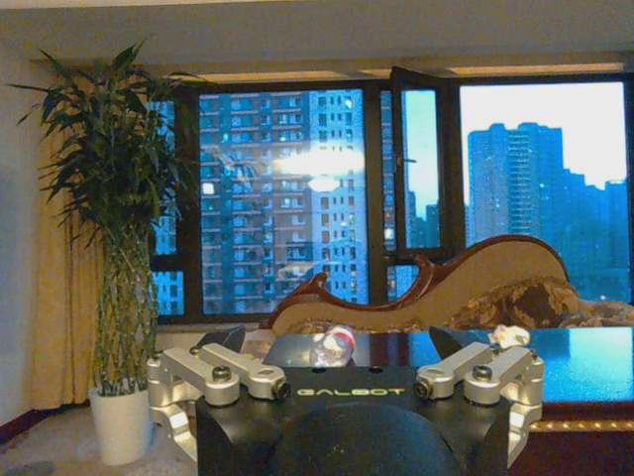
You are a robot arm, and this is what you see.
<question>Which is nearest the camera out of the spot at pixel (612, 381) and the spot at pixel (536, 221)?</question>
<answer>The spot at pixel (612, 381)</answer>
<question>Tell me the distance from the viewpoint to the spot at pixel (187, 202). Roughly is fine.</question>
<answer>Around 9 ft</answer>
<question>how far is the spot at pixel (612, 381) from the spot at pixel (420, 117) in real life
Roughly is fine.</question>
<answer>Around 8 ft</answer>
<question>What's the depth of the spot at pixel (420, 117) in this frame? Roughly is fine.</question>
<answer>Around 9 ft</answer>
